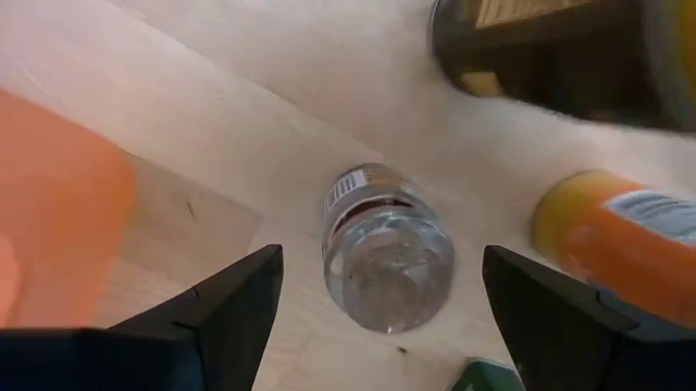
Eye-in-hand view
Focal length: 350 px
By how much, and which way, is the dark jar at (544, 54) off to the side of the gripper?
right: 2.7 centimeters

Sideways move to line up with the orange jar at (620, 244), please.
right: 7.9 centimeters

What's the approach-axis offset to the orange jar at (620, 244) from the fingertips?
0.7 centimeters

